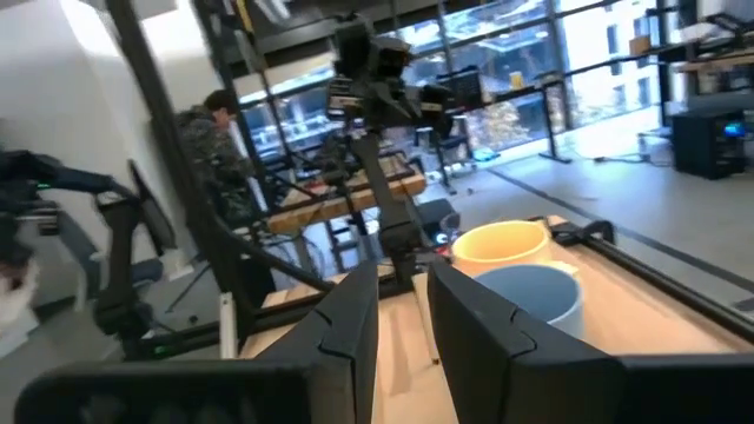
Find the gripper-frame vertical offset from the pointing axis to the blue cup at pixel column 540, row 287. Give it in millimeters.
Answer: Down 89 millimeters.
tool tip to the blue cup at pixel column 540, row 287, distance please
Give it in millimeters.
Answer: Approximately 194 millimeters.
